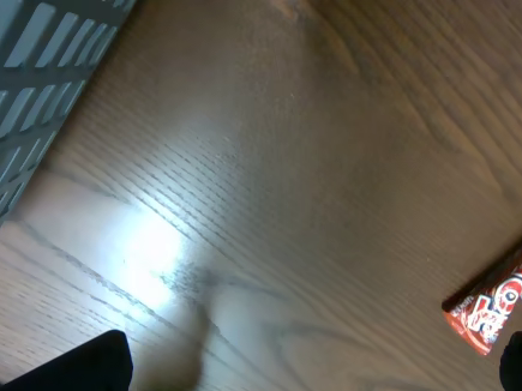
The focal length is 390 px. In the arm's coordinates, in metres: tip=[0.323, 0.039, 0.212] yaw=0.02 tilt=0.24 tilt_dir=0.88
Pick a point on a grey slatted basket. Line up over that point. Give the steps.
Grey slatted basket: at (0, 108)
Where the gripper would land: (269, 182)
Gap right in the picture ≈ -0.111 m
Gap up in the picture ≈ 0.056 m
Picture right, in the arm's axes = (cos(yaw), sin(yaw)) = (cos(0.02), sin(0.02)) = (1.000, 0.020)
Picture up, in the arm's axes = (-sin(yaw), cos(yaw)) = (-0.020, 1.000)
Move = gap right × picture right + gap up × picture up = -0.111 × (1.000, 0.020) + 0.056 × (-0.020, 1.000) = (-0.112, 0.054) m
Goal = tip + move = (0.323, 0.039) + (-0.112, 0.054) = (0.211, 0.093) m
Distance to move = √((-0.112)² + 0.054²) = 0.124 m
Lined up before moving (within 0.02 m)? 0.124 ≥ 0.02, so no
